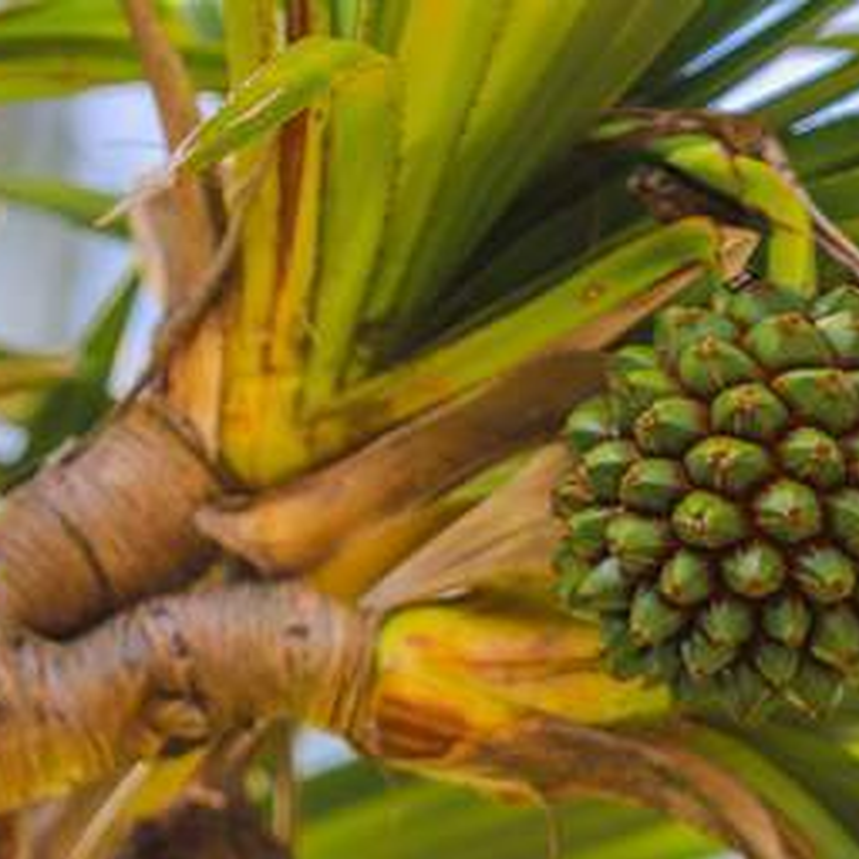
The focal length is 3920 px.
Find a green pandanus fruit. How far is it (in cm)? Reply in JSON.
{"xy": [759, 500], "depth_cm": 148.9}
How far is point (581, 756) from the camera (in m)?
1.65
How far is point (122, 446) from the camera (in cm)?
164.9
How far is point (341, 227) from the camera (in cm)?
159.5
